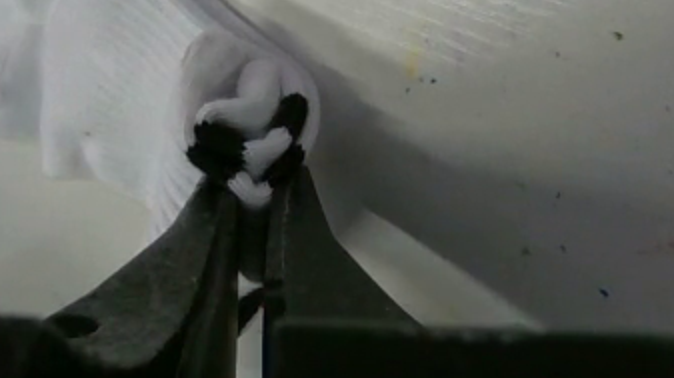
How much reach is still needed along the approach axis to get level with the white ribbed fabric sock located at (99,47) in cm? 3.6 cm forward.
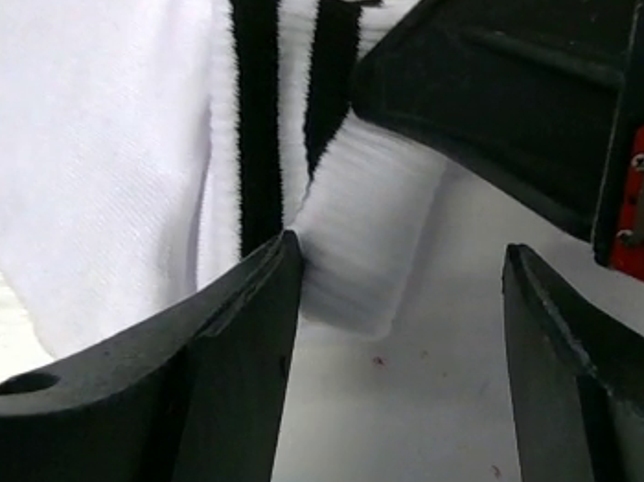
How much reach is still needed along the approach axis to get level with the sock located at (111,120) in cm? 3.8 cm forward.
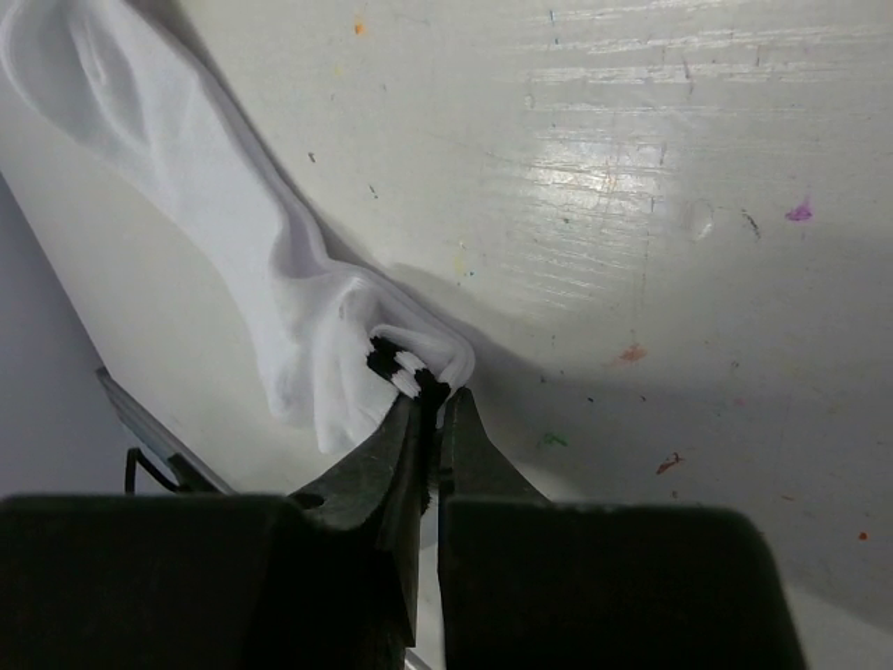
How much reach is still needed along the approach axis to get level with the white sock located at (103,73) in cm? 10.8 cm forward.
